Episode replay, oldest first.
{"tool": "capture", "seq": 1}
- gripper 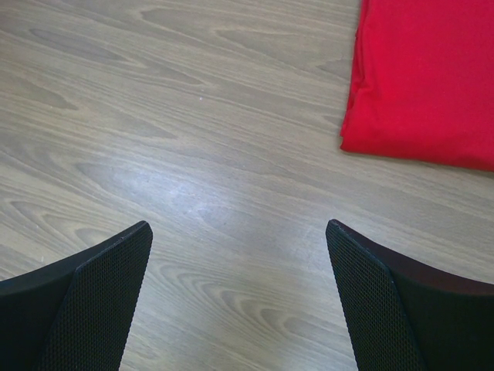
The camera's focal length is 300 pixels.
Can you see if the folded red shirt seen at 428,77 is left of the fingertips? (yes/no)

no

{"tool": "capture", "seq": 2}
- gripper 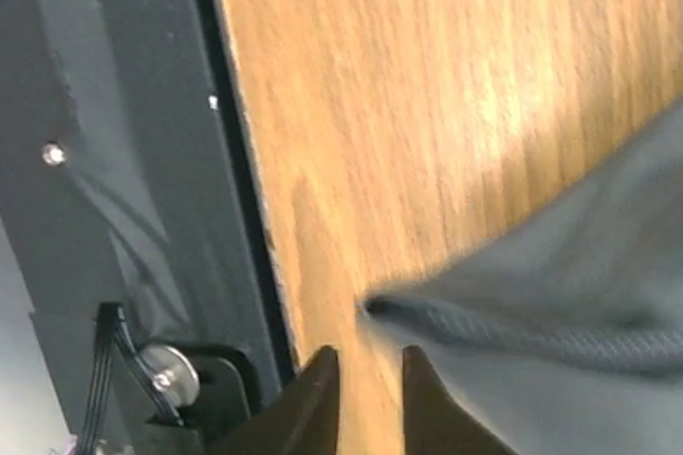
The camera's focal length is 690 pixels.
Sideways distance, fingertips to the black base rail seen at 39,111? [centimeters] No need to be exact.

left by 13 centimetres

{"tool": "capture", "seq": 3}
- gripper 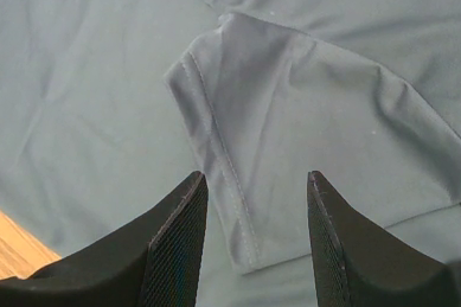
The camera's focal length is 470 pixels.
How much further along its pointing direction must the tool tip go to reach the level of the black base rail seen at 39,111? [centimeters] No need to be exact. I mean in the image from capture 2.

13 centimetres

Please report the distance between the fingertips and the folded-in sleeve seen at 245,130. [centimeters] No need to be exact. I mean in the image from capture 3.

13 centimetres

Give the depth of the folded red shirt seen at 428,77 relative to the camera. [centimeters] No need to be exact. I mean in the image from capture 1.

30 centimetres

